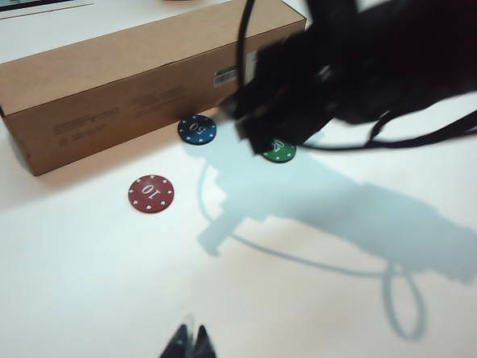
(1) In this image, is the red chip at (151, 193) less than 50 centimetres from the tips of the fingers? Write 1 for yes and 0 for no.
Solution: 1
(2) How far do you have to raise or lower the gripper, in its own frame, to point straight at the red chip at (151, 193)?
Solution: 7.1 centimetres down
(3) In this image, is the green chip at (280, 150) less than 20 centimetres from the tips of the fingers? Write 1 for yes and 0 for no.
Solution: 0
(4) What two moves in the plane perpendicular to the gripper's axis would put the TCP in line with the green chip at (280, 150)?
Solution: 5.8 centimetres right, then 5.4 centimetres down
